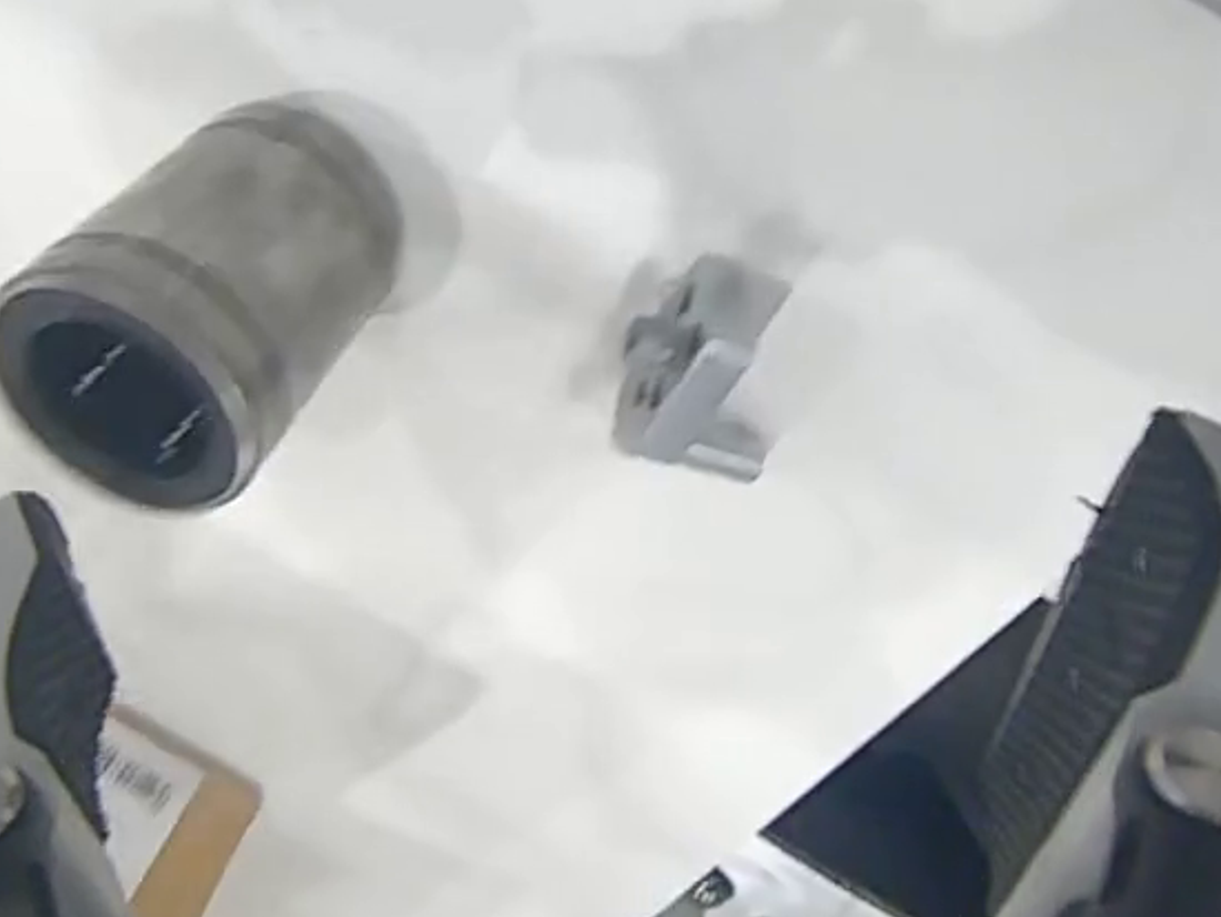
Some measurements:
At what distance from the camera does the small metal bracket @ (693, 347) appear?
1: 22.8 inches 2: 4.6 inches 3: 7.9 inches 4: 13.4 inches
3

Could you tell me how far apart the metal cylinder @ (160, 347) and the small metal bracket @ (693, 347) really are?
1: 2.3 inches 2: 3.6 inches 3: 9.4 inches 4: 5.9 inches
2

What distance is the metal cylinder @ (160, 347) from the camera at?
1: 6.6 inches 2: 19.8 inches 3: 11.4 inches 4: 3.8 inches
1

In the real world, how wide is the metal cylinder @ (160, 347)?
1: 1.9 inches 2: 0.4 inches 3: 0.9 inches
1

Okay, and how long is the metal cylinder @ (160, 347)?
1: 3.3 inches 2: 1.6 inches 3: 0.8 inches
1

